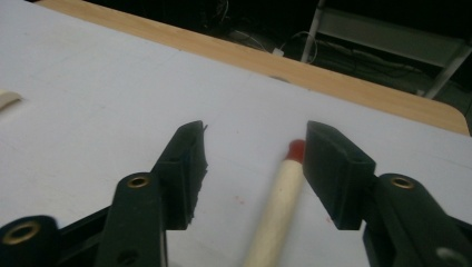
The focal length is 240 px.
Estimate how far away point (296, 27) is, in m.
1.531
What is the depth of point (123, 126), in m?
0.252
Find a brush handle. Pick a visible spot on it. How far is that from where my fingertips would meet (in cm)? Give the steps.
Where the fingertips would meet: pixel (254, 147), depth ~ 11.2 cm
Brush handle: pixel (278, 205), depth ~ 18.1 cm
Forward = object depth - fingertip depth = 18.1 - 11.2 = 6.9 cm
Right of the fingertips ~ 2.4 cm
Down from the fingertips ~ 4.7 cm
Total distance = sqrt(forward**2 + right**2 + down**2) = sqrt(6.9**2 + 2.4**2 + 4.7**2) = 8.7 cm
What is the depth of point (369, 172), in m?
0.072
